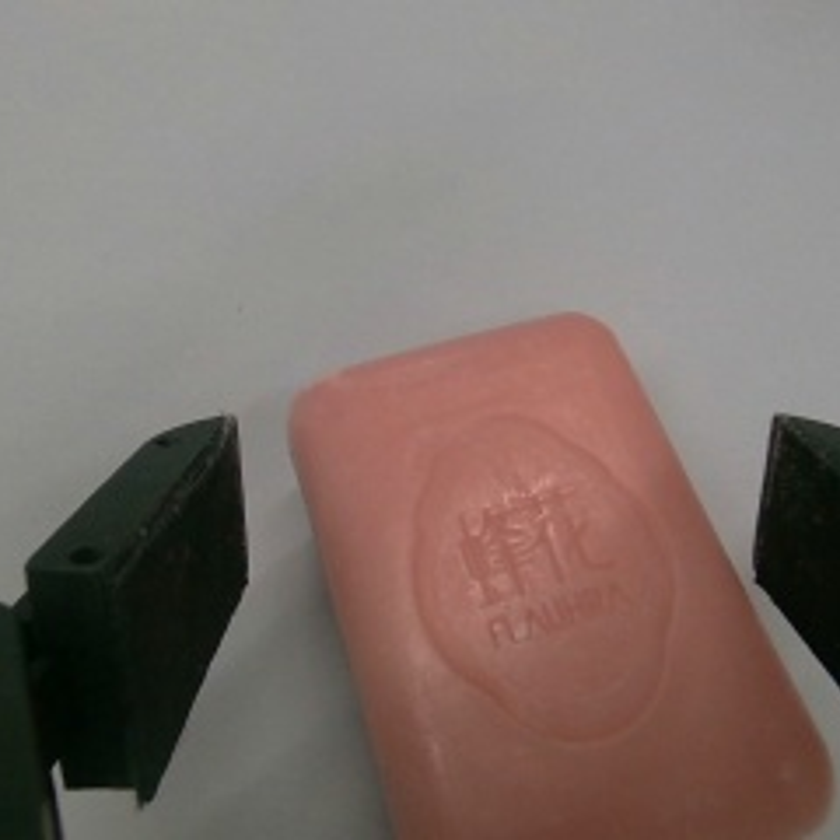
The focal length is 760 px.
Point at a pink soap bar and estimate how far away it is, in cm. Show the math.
Location: (582, 708)
Endpoints: (353, 662), (724, 561)
Apparent size = √((724 − 353)² + (662 − 561)²) = 385 px
Physical size ≈ 4.9 cm
Distance from the camera = focal length × physical size ÷ apparent size = 760 × 4.9 ÷ 385 = 9.7 cm
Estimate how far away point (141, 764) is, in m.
0.069
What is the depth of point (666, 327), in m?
0.147
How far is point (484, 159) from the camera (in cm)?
16.7
